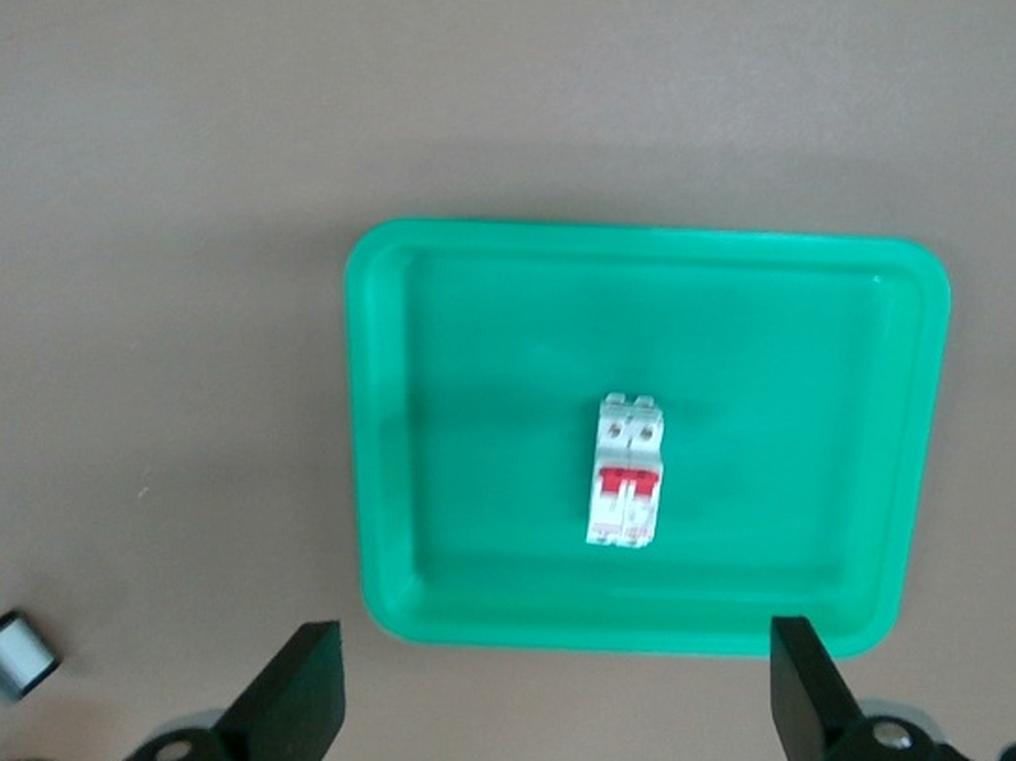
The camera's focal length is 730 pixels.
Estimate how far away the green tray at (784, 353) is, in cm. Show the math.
Actual size ~ 33.2 cm
Edge pixels: (352, 428), (925, 450)
Size in pixels = sqrt((925 - 352)**2 + (450 - 428)**2) = 573 px
Depth = focal length * actual size / size in pixels = 730 * 33.2 / 573 = 42.3 cm
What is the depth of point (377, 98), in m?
0.395
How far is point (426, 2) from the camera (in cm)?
38.2
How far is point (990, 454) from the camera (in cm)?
44.7
